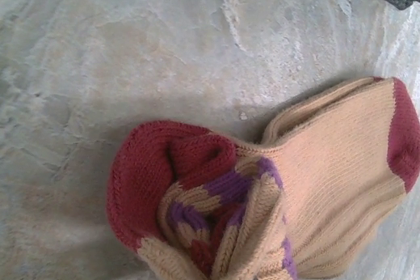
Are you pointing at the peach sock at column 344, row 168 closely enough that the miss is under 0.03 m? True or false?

False.

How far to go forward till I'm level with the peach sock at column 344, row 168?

0.064 m forward.

